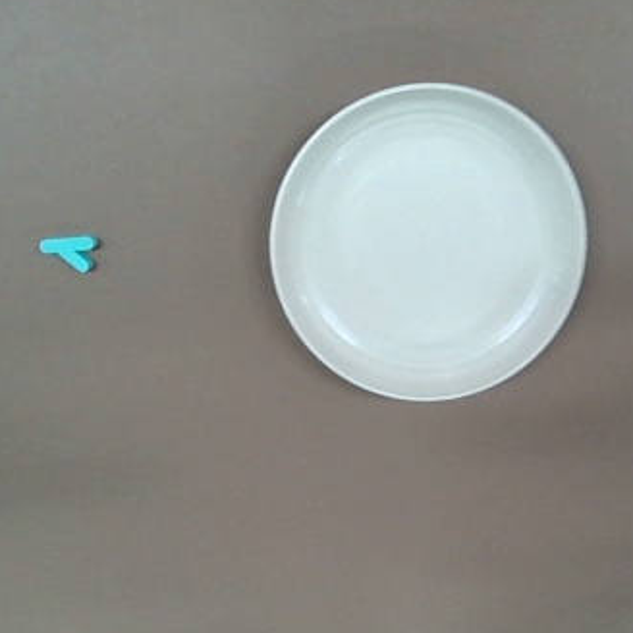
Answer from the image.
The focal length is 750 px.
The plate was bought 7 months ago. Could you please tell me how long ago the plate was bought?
7 months ago
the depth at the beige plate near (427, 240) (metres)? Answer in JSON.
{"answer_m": 0.488}
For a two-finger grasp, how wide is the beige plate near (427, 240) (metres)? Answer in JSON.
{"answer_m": 0.201}
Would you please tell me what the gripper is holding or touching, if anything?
Nothing that can be seen
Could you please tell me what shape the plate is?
Round
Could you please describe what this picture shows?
An empty, off-white plate sits on a plain brownish-grey surface, with a small turquoise Y-shaped piece to its left.
